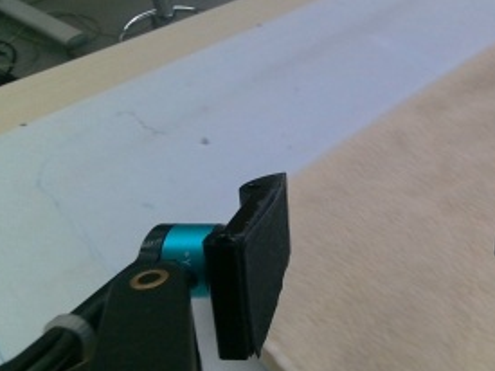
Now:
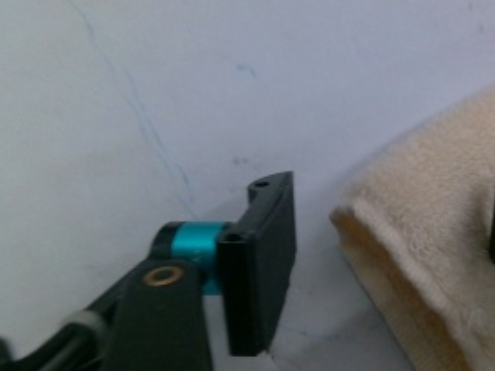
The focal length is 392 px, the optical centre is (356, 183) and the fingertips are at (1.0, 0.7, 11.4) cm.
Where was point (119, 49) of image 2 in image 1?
[74, 211]
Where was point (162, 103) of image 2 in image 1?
[101, 235]
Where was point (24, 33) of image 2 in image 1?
[21, 216]
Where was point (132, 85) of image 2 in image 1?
[83, 230]
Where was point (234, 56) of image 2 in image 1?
[139, 199]
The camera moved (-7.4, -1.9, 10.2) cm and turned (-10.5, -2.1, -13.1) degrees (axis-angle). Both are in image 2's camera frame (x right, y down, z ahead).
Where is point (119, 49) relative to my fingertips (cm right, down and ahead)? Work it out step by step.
In image 1: (74, 211)
Lens distortion: small
Without the rotation = (74, 211) rotated by (10.5, 2.1, 13.1) degrees = (99, 77)
Shift in y = 77 - 49 = 28 px
Pixels from centre = 77 - 183 = -106 px
Depth = (focal length · move down - pixels from centre · move ahead) / shift = (392 · (-1.9) - (-106) · 10.2) / 28 = (-744.8 - (-1081.2)) / 28 = 336.4 / 28 = 12.0 cm
Right of the camera = (x - centre x) · depth / focal length = (119 - 356) · 12.0 / 392 = -7.3 cm
Down from the camera = (y - centre y) · depth / focal length = (49 - 183) · 12.0 / 392 = -4.1 cm
From the fingertips = (right, down, depth) - fingertips = (-7.3, -4.1, 12.0) - (1.0, 0.7, 11.4) = (-8.3, -4.8, 0.6) cm
If I closed now, would that point be between the fingertips? no
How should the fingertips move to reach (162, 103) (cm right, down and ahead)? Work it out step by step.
In image 1: (101, 235)
Lens distortion: small, but the point shifts too little to triangulate reliably
Depth by eye ≈ 11.9 cm
Right of the camera = (x - centre x) · depth / focal length = (162 - 356) · 11.9 / 392 = -5.9 cm
Down from the camera = (y - centre y) · depth / focal length = (103 - 183) · 11.9 / 392 = -2.4 cm
From the fingertips = (right, down, depth) - fingertips = (-5.9, -2.4, 11.9) - (1.0, 0.7, 11.4) = (-6.9, -3.1, 0.5) cm
If I closed now, would that point be between the fingertips? no
